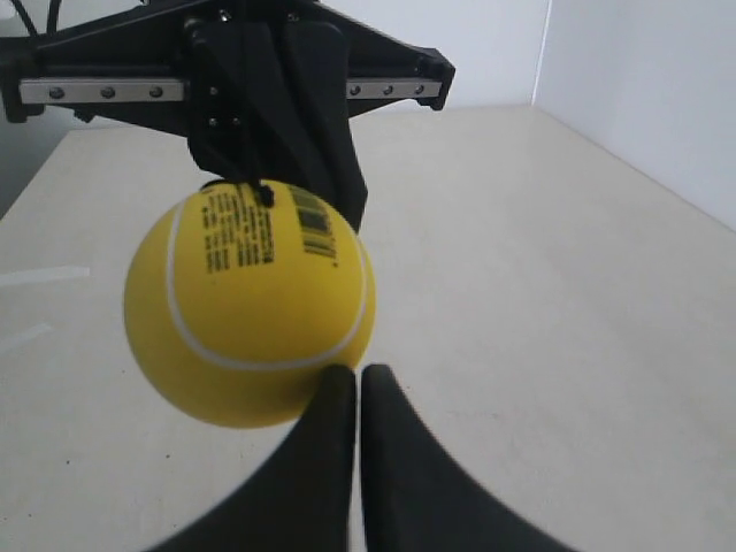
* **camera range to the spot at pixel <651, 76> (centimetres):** 65.0
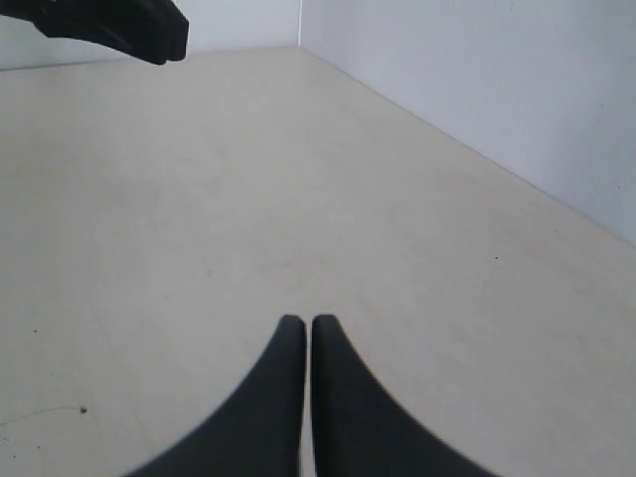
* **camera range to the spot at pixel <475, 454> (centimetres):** 27.8
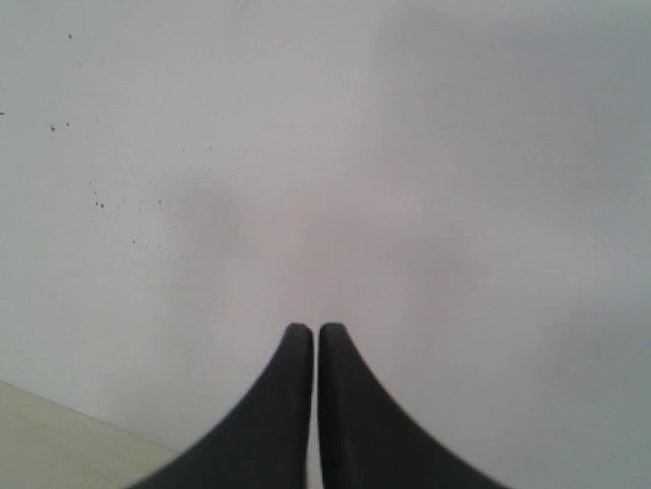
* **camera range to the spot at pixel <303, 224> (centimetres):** 62.7
